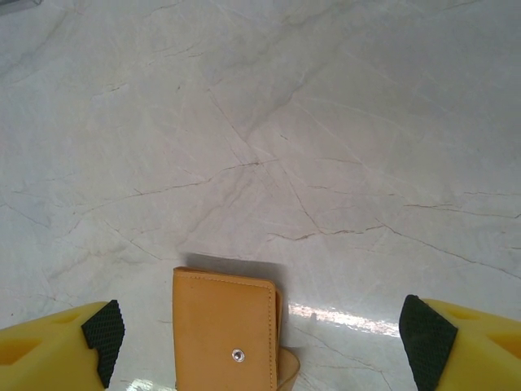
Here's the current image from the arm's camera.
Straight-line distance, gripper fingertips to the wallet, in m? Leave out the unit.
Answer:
0.121
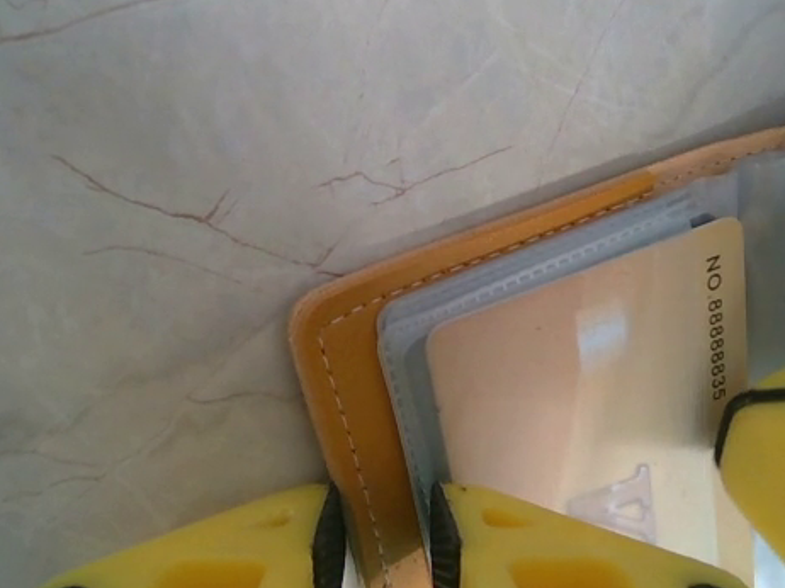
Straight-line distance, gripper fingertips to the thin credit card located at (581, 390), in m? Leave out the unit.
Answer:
0.033
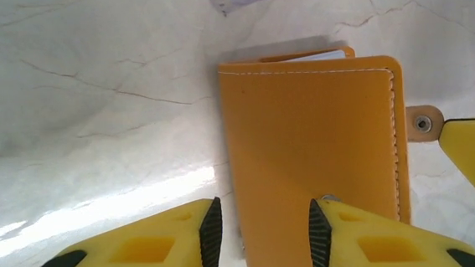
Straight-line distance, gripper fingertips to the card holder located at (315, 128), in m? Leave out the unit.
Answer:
0.037
